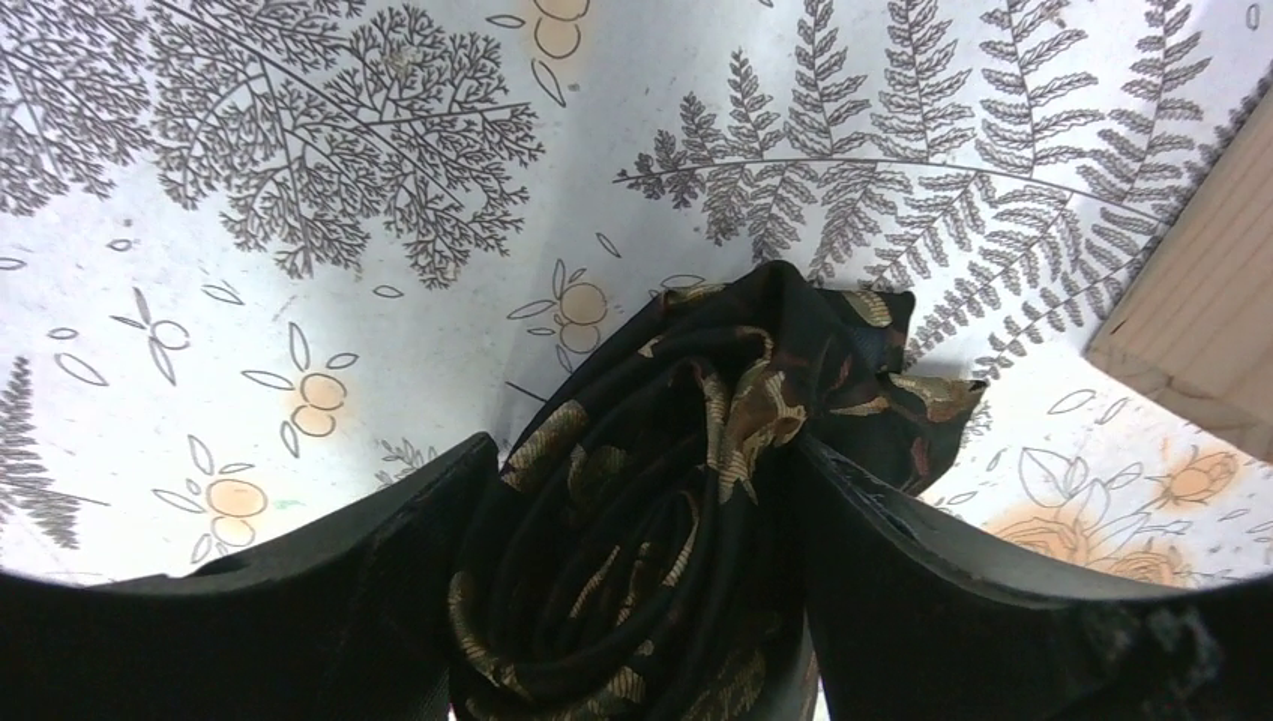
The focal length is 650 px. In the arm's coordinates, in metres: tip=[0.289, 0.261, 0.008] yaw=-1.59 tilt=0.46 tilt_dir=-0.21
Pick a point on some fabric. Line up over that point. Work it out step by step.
Fabric: at (625, 607)
Going straight down, the gripper lands at: (639, 447)
Offset right in the image ~ -0.006 m
Offset up in the image ~ -0.006 m
Image right, in the arm's axes = (cos(yaw), sin(yaw)) = (cos(-1.59), sin(-1.59)) = (-0.019, -1.000)
Image up, in the arm's axes = (-sin(yaw), cos(yaw)) = (1.000, -0.019)
Move = offset right * image right + offset up * image up = -0.006 * (-0.019, -1.000) + (-0.006) * (1.000, -0.019) = (-0.006, 0.006) m
Target = tip + move = (0.289, 0.261) + (-0.006, 0.006) = (0.283, 0.267) m
Distance to move = sqrt((-0.006)**2 + 0.006**2) = 0.008 m
Lined up already (within 0.02 m)? 0.008 < 0.02, so yes
